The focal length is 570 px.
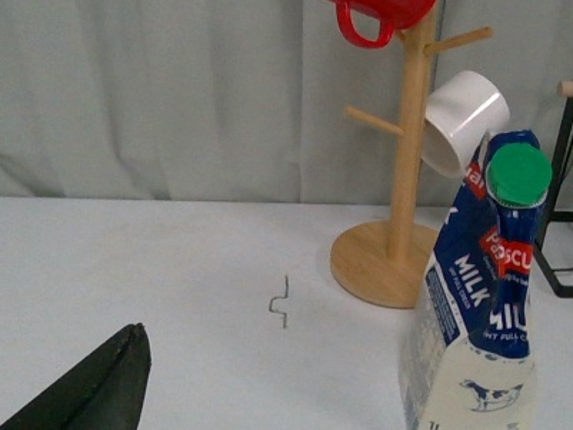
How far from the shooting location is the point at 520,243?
279mm

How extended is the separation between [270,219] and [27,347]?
0.860 ft

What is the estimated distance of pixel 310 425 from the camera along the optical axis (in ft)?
1.291

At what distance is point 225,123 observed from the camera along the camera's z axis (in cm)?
57.3

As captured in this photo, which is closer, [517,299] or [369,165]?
[517,299]

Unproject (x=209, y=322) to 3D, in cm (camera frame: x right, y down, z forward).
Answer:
(-6.4, 9.0, 48.5)

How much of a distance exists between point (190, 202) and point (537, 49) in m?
0.391

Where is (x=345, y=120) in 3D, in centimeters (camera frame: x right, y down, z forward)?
(5.8, -9.2, 55.8)

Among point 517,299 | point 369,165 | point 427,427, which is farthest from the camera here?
point 369,165

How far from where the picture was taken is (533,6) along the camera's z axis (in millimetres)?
479

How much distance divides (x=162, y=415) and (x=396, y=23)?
318mm

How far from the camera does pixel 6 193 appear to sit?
66.0 cm

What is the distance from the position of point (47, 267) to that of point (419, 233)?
14.18 inches

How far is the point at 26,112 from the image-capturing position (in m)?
0.584

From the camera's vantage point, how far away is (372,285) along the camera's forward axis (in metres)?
0.501

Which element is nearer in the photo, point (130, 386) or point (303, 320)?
point (130, 386)

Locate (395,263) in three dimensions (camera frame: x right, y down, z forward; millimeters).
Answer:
(101, 45, 523)

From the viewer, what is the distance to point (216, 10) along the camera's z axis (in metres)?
0.502

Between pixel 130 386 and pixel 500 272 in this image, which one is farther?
pixel 500 272

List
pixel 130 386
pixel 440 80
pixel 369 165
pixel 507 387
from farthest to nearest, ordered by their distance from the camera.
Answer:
pixel 369 165
pixel 440 80
pixel 507 387
pixel 130 386

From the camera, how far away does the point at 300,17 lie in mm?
507

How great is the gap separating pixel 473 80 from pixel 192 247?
0.309 metres

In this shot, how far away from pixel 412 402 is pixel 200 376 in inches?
6.22
